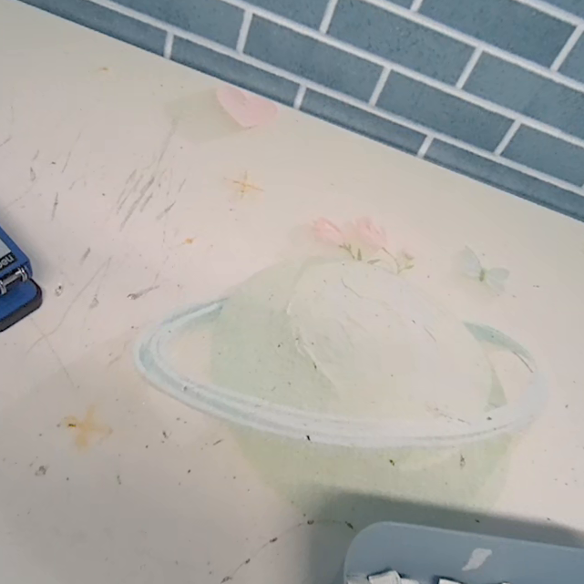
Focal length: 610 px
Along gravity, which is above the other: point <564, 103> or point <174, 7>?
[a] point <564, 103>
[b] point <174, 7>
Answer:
[a]
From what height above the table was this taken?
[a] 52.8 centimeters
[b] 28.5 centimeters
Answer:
[b]
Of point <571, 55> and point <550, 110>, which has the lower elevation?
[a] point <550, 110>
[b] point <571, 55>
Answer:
[a]
